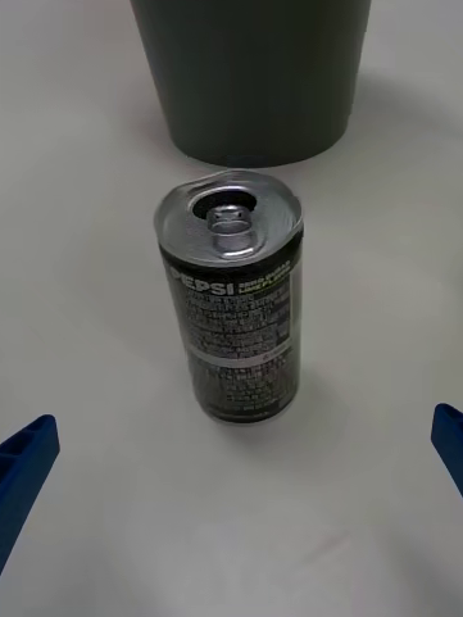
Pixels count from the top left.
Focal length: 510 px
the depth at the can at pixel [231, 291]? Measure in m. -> about 0.165 metres
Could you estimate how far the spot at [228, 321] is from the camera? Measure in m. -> about 0.176 metres
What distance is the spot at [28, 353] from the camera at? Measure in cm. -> about 26.3 centimetres
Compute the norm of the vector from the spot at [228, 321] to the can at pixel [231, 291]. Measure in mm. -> about 15 millimetres
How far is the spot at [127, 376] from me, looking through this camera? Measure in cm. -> about 25.1 centimetres
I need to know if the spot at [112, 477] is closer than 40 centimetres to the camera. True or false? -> true
